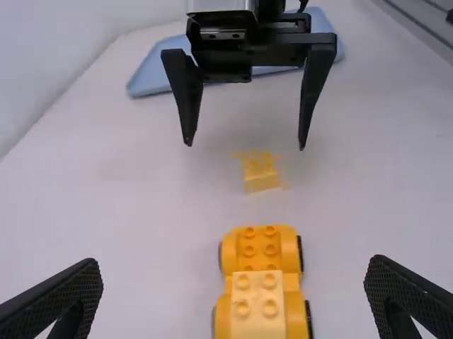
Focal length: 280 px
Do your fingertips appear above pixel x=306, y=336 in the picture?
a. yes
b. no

a

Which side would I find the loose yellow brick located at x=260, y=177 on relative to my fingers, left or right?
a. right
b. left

a

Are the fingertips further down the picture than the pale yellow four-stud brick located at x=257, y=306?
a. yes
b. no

b

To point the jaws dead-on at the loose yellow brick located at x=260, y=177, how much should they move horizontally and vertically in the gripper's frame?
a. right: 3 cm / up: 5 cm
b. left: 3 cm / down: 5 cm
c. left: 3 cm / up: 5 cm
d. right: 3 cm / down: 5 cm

d

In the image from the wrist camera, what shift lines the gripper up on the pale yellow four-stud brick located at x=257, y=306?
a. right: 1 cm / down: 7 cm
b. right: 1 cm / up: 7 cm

a

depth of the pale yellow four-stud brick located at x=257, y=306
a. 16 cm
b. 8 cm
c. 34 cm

a

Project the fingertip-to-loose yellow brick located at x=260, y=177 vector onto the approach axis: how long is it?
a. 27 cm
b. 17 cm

b

